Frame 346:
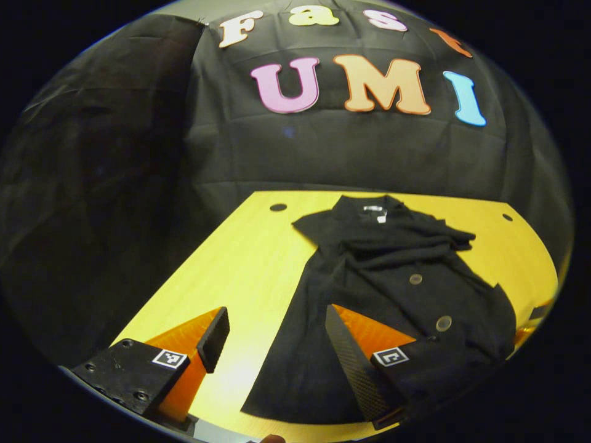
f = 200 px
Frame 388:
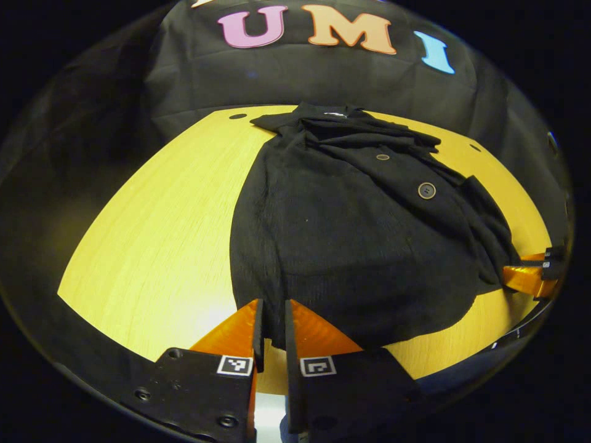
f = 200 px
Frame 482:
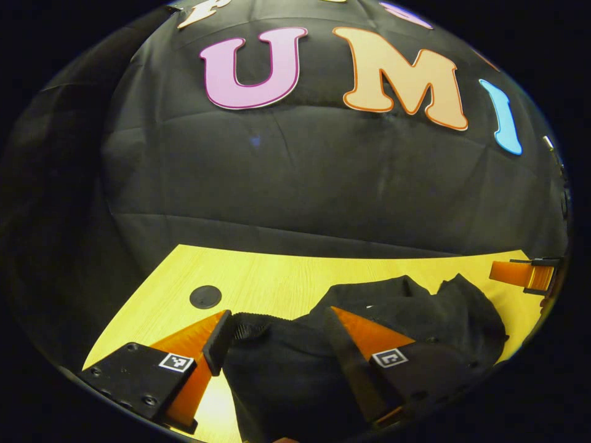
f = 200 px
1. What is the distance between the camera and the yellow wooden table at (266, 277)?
about 29.2 cm
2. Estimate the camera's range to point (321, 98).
about 34.8 cm
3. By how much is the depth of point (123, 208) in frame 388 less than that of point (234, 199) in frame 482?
27.7 cm
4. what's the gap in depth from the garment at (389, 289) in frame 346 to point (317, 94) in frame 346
about 37.0 cm
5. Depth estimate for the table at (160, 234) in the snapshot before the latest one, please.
about 17.9 cm
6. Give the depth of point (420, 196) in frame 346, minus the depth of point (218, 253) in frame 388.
36.6 cm
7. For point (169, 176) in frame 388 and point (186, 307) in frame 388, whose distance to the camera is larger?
point (169, 176) in frame 388
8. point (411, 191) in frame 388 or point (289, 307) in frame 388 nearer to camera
point (289, 307) in frame 388
